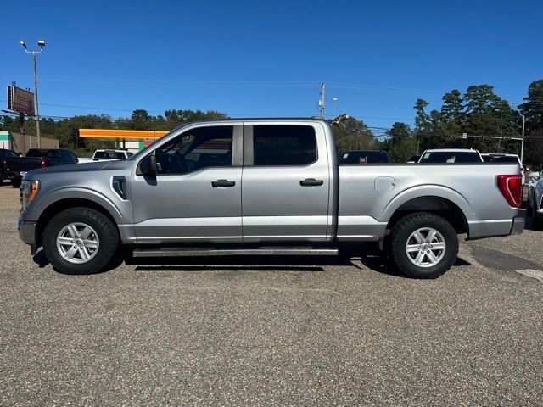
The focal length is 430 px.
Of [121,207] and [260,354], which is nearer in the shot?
[260,354]

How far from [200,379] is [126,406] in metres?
0.53

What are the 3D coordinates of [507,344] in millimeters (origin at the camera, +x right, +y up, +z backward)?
(1990, -1190, -3584)

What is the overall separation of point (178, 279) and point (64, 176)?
1899mm

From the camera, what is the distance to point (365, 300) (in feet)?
15.1

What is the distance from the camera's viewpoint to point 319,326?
155 inches

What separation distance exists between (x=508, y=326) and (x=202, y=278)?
336cm

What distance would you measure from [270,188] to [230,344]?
2.14 m

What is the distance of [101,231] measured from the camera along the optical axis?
17.2 feet

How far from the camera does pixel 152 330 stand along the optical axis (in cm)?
382

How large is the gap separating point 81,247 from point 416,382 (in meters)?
4.19

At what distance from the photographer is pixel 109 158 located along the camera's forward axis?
2388 cm

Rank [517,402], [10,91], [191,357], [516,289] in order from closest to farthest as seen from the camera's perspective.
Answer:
[517,402] < [191,357] < [516,289] < [10,91]

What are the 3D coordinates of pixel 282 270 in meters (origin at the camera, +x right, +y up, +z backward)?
(0.15, -0.90, -5.65)

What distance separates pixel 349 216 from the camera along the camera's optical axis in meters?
5.27

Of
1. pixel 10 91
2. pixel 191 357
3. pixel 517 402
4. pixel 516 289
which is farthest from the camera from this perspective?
pixel 10 91

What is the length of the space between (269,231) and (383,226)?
1.43 metres

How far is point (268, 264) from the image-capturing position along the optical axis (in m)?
5.92

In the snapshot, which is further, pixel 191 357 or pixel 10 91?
pixel 10 91

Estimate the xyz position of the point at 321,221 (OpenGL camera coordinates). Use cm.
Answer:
(61, -22, -524)

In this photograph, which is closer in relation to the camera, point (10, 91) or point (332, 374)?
point (332, 374)

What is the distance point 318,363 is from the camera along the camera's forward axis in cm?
326

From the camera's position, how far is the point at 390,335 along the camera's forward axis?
12.3 ft
